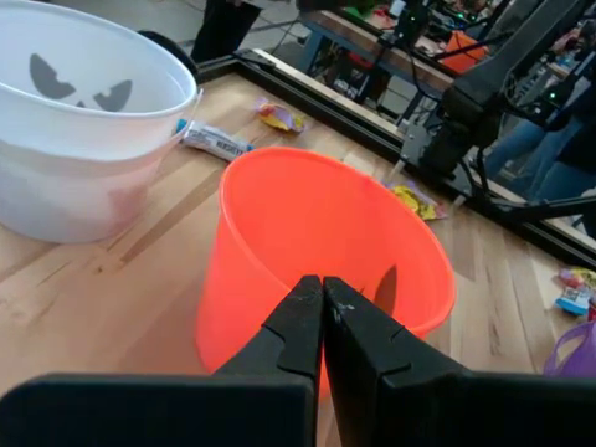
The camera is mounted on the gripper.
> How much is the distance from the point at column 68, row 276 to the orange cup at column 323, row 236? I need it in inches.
~7.0in.
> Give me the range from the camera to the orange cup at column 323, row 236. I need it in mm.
~306mm.
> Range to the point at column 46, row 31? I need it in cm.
~28.8cm.
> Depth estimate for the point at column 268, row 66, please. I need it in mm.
~693mm.
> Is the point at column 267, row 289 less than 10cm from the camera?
No.
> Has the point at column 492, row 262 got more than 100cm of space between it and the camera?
No.
